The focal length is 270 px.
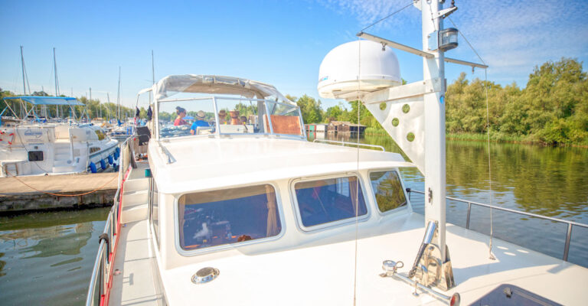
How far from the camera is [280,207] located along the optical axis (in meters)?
3.08

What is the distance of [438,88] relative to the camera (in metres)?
2.35

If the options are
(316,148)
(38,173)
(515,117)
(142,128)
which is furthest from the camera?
(515,117)

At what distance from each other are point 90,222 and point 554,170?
26.1m

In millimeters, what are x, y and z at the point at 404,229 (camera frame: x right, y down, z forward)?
(1477, 1027, 3637)

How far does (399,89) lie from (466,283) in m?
1.93

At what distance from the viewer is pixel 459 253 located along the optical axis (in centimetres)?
310

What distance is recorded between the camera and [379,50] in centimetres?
324

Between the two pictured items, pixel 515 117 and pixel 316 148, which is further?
pixel 515 117

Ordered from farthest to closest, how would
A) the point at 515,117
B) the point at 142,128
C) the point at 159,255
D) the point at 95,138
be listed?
the point at 515,117
the point at 95,138
the point at 142,128
the point at 159,255

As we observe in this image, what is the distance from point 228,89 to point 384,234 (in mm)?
5717

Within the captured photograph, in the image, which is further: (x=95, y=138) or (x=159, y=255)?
(x=95, y=138)

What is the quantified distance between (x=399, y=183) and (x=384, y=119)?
5.46 ft

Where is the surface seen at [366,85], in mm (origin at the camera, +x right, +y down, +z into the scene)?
(824, -772, 3104)

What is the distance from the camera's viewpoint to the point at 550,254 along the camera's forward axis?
712 centimetres

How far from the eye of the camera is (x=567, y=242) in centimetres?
341

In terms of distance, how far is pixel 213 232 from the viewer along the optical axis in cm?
282

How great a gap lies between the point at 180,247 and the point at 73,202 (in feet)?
34.3

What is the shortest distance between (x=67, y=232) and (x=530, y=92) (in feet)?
189

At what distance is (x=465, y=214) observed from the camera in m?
9.71

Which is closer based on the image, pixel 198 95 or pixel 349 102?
pixel 349 102

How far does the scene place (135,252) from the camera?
13.9 ft

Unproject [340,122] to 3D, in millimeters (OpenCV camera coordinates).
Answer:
(12549, -8193, 73812)
